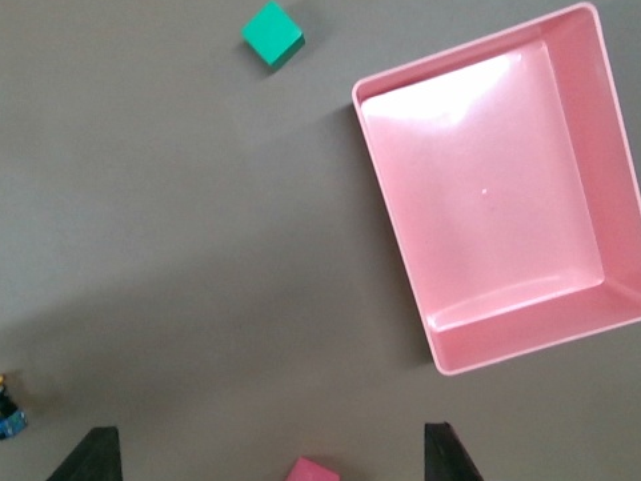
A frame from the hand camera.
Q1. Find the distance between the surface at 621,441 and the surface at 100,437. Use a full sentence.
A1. The surface at 100,437 lies at a distance from the surface at 621,441 of about 72.4 cm.

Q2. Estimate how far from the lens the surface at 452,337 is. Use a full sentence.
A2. From the lens, the surface at 452,337 is about 62.0 cm away.

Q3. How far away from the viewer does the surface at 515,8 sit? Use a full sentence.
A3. The camera depth at the surface at 515,8 is 57.8 cm.

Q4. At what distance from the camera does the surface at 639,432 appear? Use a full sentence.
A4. The surface at 639,432 appears at a camera distance of 66.4 cm.

